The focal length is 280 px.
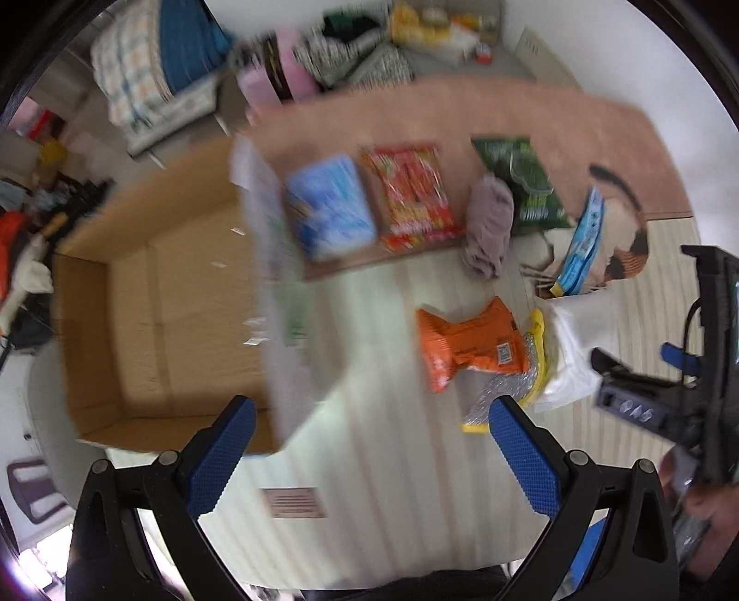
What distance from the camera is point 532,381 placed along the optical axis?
0.224m

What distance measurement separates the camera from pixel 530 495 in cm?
6.9

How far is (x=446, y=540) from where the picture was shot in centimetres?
24.1

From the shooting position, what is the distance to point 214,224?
26.4 cm

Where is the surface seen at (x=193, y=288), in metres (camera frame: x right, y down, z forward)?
(-0.194, -0.027, 0.264)

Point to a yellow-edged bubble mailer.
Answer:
(510,389)

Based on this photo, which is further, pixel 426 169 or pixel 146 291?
pixel 146 291

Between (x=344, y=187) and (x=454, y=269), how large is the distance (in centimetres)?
12.5

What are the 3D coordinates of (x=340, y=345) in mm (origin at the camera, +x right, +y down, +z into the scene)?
(-29, 29, 258)

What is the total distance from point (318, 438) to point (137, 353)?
0.254 meters

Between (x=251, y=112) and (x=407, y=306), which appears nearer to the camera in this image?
(x=407, y=306)

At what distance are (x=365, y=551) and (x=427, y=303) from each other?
0.293 meters

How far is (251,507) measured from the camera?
0.257 metres

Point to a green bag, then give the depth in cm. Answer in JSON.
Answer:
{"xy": [527, 185], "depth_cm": 21.6}

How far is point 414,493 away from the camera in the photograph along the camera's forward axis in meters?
0.247

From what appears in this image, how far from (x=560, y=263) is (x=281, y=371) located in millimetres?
282

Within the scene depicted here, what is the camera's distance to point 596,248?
229 millimetres

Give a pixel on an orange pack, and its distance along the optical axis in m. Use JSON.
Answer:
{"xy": [471, 349], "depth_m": 0.216}

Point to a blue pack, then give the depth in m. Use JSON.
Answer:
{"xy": [330, 206], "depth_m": 0.232}

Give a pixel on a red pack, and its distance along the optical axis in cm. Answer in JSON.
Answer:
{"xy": [414, 194], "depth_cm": 22.9}

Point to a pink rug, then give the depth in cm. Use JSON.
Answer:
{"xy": [462, 116], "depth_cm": 26.1}

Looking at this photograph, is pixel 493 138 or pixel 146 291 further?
pixel 146 291

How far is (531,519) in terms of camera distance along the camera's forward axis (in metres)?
0.234
